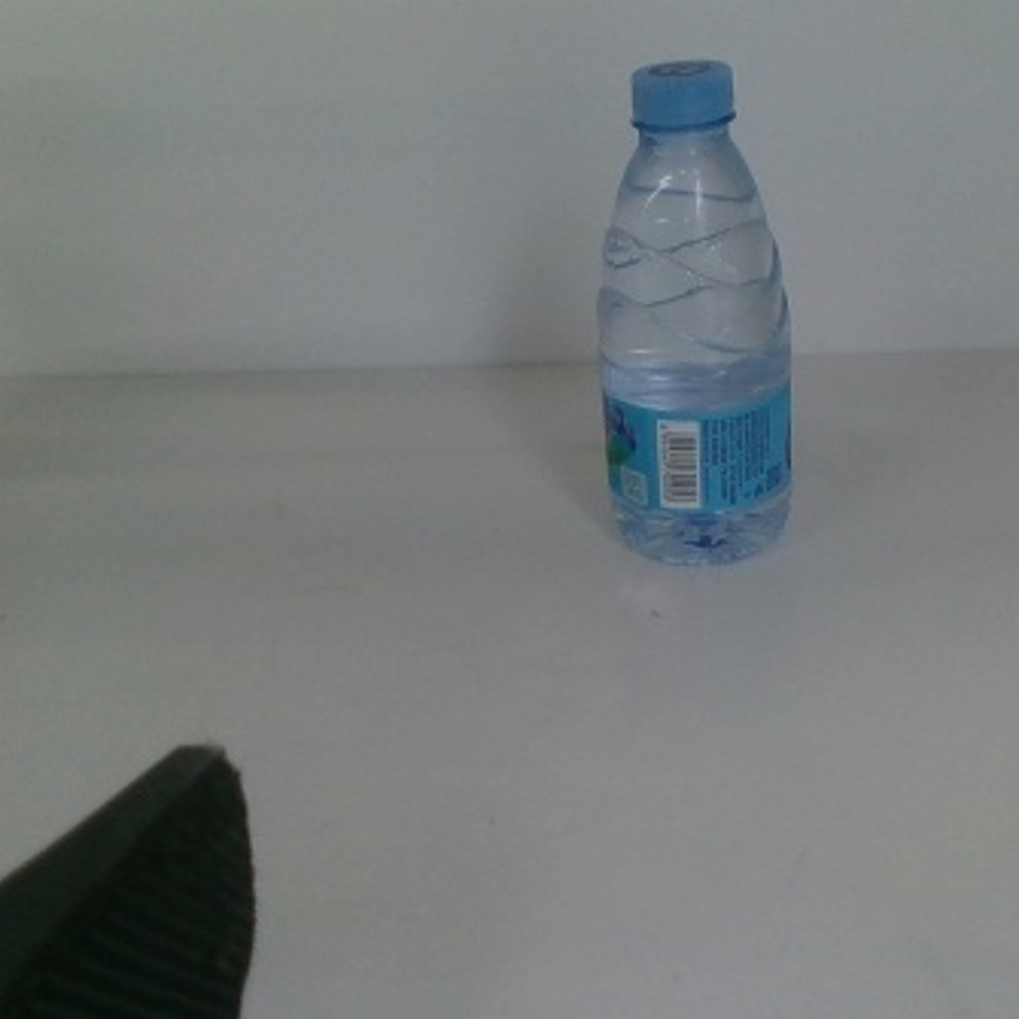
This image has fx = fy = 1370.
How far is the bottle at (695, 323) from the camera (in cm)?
46.4
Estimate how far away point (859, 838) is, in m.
0.36
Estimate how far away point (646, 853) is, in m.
0.36
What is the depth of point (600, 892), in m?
0.35
